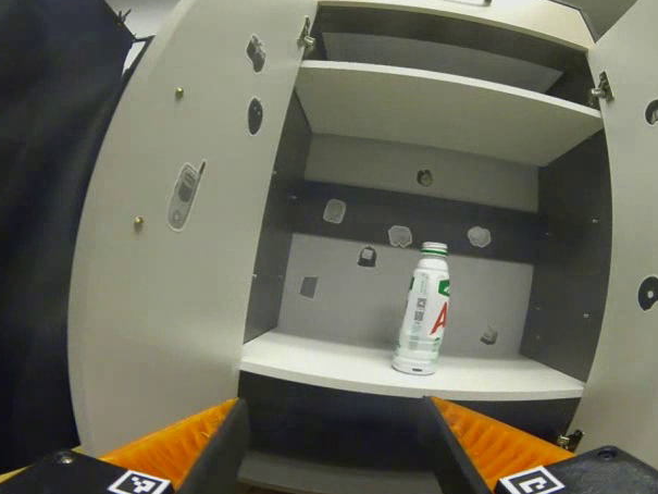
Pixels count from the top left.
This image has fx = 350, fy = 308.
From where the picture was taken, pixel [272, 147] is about 398 mm away.
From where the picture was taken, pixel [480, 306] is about 639 mm away.
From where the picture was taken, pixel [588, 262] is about 422 mm away.
